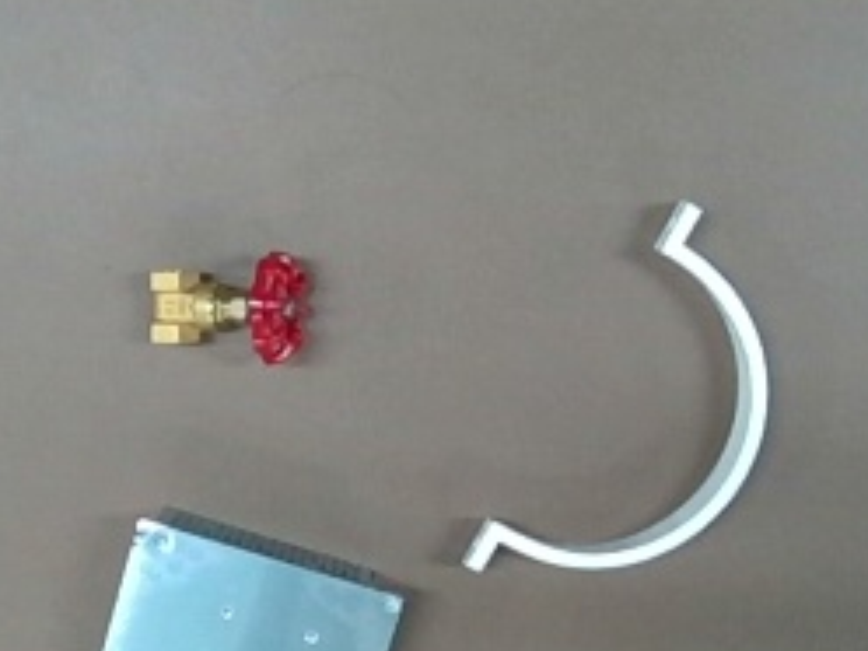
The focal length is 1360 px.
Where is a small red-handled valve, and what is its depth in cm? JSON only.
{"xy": [197, 306], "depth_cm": 63.5}
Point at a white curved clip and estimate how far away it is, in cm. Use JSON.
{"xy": [593, 558], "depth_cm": 64.4}
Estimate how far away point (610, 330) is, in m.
0.648
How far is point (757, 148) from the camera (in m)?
0.632
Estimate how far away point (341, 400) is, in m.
0.660
